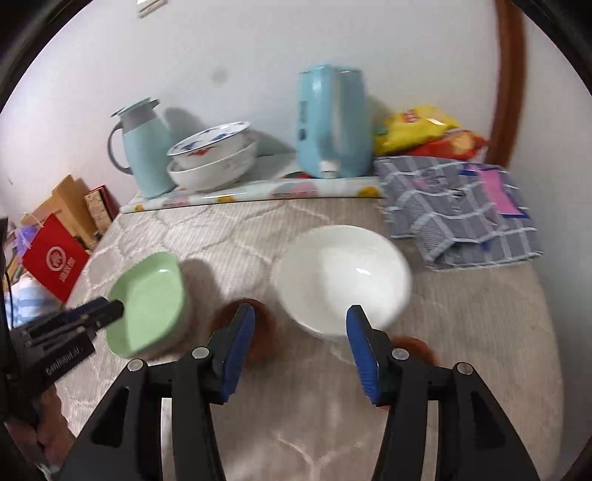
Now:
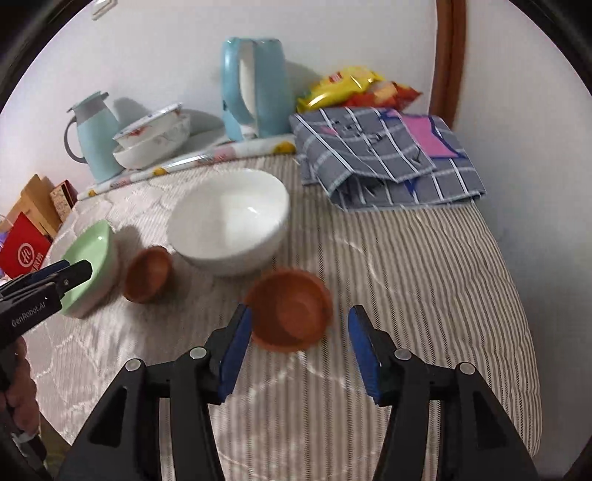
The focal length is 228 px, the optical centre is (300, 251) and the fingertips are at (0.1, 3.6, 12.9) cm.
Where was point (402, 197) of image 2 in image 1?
[477, 256]
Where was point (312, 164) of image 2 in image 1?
[410, 222]
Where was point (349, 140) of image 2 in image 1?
[437, 195]
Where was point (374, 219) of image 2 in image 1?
[456, 278]
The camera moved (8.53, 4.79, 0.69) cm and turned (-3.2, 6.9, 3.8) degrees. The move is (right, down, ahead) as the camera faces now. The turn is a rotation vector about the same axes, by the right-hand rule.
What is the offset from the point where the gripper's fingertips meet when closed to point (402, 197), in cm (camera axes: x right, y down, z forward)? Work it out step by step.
In image 1: (477, 256)
Lens distortion: too large to triangulate
Depth by eye ≈ 27.3 cm
Right of the camera ≈ 13.4 cm
Down from the camera ≈ -7.2 cm
Offset = (right, down, depth) − fingertips = (13.4, -7.2, 27.3) − (0.1, 3.6, 12.9) = (13.3, -10.8, 14.4) cm
Between the fingers? no
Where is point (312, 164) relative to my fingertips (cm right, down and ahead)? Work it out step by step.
In image 1: (410, 222)
Lens distortion: too large to triangulate
Depth by eye ≈ 26.4 cm
Right of the camera ≈ 1.5 cm
Down from the camera ≈ -10.7 cm
Offset = (right, down, depth) − fingertips = (1.5, -10.7, 26.4) − (0.1, 3.6, 12.9) = (1.4, -14.3, 13.5) cm
Between the fingers? no
